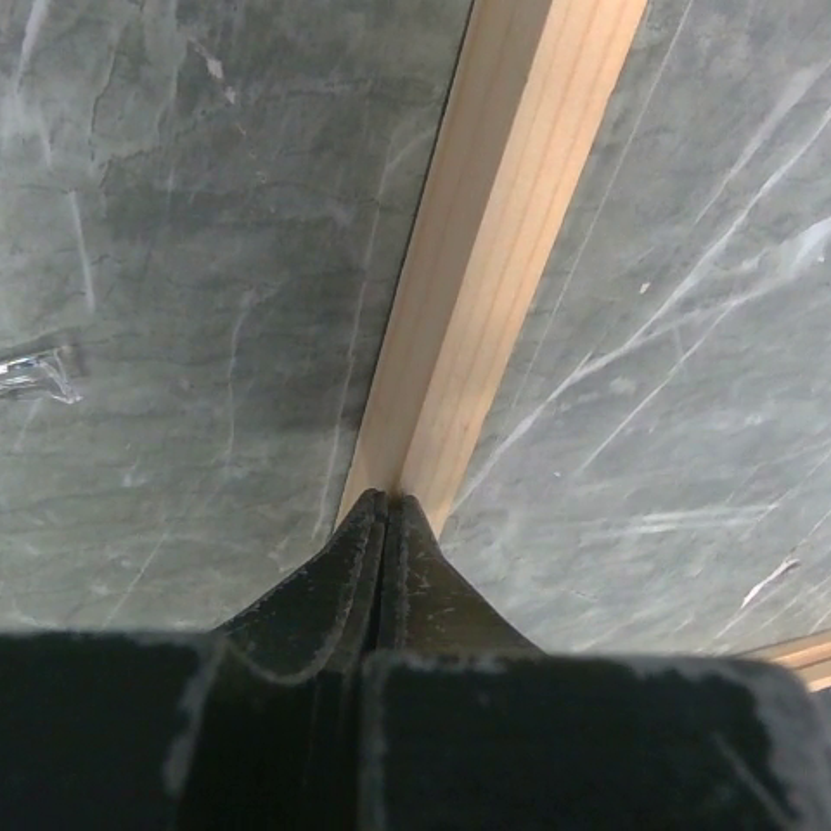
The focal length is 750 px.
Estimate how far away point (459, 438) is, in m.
0.144
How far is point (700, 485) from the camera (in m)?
0.235
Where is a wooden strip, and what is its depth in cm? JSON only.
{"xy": [546, 47], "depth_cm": 10.4}
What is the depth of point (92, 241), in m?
0.114
